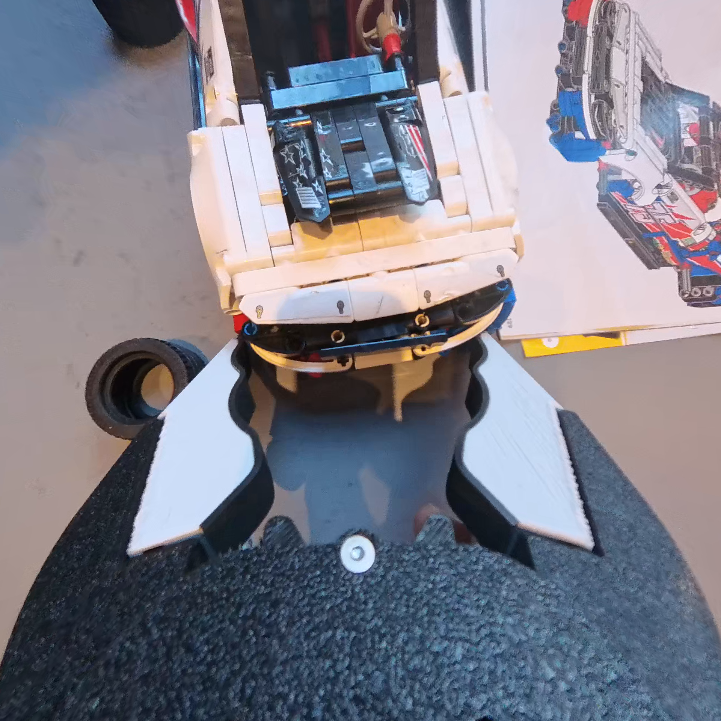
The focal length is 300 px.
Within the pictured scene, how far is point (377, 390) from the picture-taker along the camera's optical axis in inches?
5.88

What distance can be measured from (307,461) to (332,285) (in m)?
0.085

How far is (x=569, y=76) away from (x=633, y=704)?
0.250 m

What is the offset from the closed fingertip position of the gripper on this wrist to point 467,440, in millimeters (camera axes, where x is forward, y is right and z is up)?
(-75, 28, -35)

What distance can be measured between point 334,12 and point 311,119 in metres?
0.054

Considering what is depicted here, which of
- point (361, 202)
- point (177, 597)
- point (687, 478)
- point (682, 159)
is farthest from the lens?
point (682, 159)

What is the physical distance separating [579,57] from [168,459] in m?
0.270

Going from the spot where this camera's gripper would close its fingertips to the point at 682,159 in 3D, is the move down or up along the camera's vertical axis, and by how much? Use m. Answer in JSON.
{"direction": "up", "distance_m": 0.097}

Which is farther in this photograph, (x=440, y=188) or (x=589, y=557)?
(x=440, y=188)

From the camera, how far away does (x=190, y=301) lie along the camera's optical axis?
15.4cm

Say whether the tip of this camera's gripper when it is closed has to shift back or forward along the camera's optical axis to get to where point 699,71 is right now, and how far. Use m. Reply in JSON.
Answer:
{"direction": "forward", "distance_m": 0.019}

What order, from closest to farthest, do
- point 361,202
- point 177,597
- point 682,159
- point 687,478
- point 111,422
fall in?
point 177,597 → point 361,202 → point 111,422 → point 687,478 → point 682,159

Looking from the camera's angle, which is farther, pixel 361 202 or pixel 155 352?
pixel 155 352

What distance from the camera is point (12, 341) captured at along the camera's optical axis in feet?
0.486

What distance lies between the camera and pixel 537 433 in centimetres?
8.1

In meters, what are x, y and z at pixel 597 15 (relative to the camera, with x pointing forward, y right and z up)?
(0.168, 0.131, 0.192)

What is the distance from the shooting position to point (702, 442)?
0.488 feet

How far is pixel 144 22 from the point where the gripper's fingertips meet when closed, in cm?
20.6

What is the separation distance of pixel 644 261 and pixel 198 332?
23.5 cm

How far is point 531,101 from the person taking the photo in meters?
0.162

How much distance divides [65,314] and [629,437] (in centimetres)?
28.6

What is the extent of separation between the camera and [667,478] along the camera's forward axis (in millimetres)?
146

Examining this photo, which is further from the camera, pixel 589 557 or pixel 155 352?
pixel 155 352

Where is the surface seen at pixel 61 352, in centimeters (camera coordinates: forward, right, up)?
(14.8, -14.6, 0.4)

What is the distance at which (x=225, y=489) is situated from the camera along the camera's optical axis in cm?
6.6

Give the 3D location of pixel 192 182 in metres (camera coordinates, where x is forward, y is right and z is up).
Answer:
(0.108, -0.060, 0.064)

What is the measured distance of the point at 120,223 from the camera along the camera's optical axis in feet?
0.521
